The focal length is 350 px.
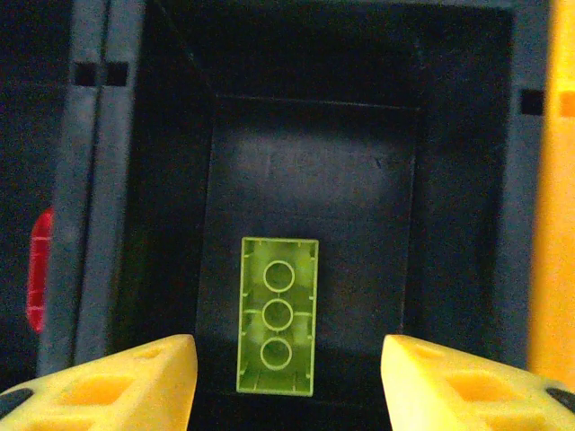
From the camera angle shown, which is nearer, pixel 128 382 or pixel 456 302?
pixel 128 382

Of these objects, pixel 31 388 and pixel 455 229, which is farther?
pixel 455 229

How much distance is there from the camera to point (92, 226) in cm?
9.6

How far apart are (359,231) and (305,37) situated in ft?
0.29

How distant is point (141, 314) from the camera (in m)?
0.11

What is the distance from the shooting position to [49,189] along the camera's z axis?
177 mm

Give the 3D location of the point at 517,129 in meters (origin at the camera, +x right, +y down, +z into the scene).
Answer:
(0.061, -0.024, 0.092)

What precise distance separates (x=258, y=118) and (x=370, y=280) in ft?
0.31

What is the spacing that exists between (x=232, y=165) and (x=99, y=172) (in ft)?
0.26

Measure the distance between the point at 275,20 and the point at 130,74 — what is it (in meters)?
0.04

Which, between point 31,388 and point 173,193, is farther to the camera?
point 173,193

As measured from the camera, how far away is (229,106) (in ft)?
0.56

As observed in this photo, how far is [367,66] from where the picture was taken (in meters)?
0.13

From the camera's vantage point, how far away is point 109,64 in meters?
0.10

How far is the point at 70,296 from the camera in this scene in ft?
0.32

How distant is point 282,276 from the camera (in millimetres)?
149

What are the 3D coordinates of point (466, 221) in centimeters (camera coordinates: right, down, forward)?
(5.6, 0.1, 11.1)

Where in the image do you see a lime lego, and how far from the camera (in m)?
(279,314), 0.148 m
